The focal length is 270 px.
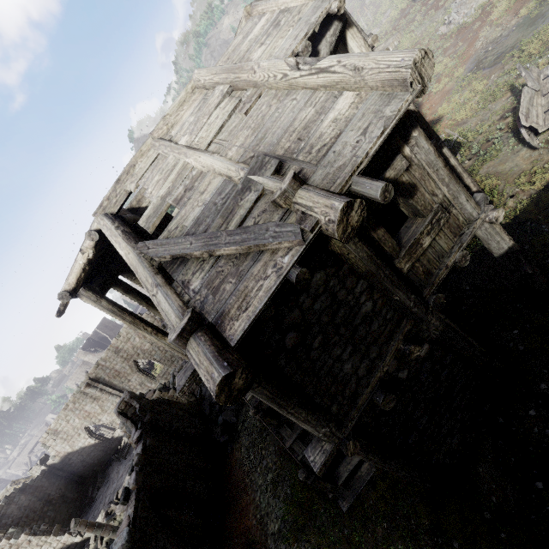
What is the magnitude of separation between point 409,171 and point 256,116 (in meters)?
3.06

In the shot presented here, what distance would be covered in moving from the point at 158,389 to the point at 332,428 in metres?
18.5

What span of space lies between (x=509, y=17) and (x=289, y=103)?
1640 cm

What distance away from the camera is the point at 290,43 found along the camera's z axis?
5.83 m

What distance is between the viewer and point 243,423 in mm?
14297

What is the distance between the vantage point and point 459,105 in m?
12.8

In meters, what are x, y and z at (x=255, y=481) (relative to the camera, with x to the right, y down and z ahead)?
(-0.79, 8.48, 11.24)

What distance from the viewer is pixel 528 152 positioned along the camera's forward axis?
8.23m

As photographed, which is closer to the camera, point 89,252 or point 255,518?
point 89,252

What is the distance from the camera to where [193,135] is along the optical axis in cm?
636

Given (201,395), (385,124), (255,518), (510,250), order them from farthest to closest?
(201,395), (255,518), (510,250), (385,124)

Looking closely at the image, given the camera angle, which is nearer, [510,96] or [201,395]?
[510,96]

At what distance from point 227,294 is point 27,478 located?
39.4 m

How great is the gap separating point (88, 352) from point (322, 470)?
60238 millimetres

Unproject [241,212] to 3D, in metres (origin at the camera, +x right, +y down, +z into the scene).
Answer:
(-0.53, -1.00, 4.39)

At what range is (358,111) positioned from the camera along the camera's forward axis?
13.1 ft

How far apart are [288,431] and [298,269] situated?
744cm

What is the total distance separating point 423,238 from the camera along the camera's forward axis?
192 inches

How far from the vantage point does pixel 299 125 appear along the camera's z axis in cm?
462

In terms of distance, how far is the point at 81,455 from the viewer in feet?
92.9

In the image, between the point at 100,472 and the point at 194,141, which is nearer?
the point at 194,141

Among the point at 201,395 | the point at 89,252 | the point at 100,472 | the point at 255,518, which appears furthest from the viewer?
the point at 100,472

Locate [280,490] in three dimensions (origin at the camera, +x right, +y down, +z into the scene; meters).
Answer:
(0.23, 7.79, 9.91)
